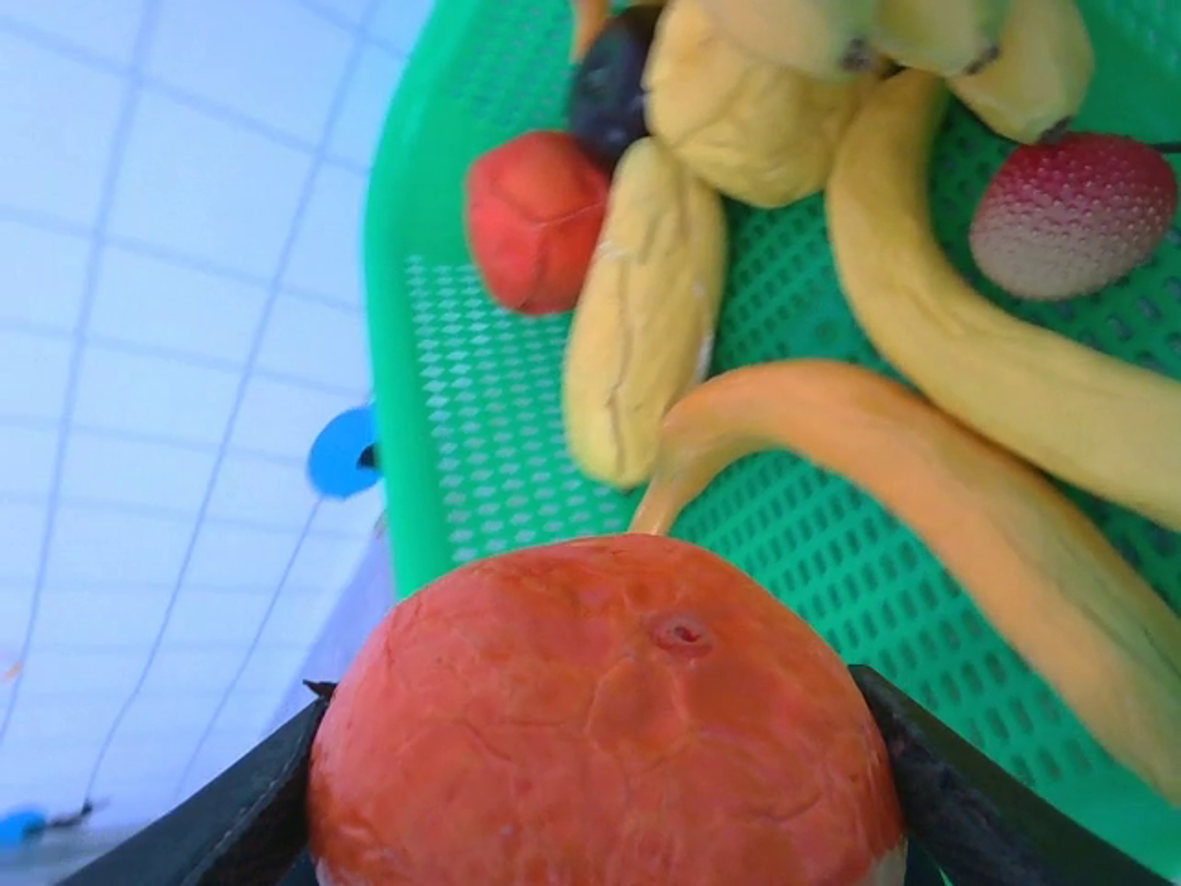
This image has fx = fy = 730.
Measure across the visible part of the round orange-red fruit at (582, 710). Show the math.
Actual size ≈ 5.6 cm
Opposite edges: (327, 710), (868, 710)
Size in pixels = 868 - 327 = 541 px
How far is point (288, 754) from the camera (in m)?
0.069
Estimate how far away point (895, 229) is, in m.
0.186
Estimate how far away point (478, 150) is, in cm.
32.7
